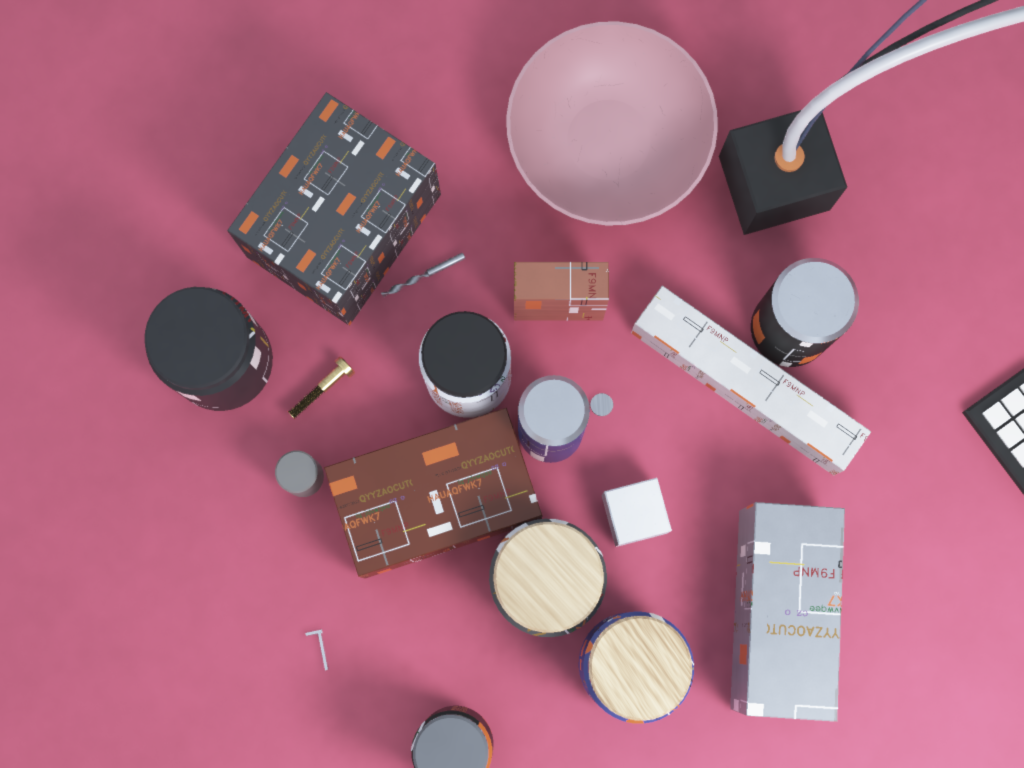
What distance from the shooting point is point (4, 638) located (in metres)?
1.31

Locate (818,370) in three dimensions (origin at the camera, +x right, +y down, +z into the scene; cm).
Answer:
(25.3, -1.1, 134.3)

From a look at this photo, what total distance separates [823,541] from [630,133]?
0.38 metres

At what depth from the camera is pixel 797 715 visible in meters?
1.21

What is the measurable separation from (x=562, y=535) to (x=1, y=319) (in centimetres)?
50.8

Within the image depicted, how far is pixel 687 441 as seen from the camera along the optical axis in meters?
1.33

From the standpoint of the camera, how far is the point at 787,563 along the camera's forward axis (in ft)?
4.03

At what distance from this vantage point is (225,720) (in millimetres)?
1303

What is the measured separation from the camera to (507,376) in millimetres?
1256

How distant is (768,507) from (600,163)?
0.33 meters

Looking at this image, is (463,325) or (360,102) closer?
(463,325)

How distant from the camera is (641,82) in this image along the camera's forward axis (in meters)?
1.37

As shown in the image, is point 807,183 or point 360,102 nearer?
point 807,183

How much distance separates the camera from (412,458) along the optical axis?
4.185 feet

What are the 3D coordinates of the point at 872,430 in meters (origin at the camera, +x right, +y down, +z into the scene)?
(0.296, 0.038, 1.336)

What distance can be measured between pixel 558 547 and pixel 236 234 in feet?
1.14

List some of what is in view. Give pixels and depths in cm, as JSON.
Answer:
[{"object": "jar", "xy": [636, 666], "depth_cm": 118.6}]
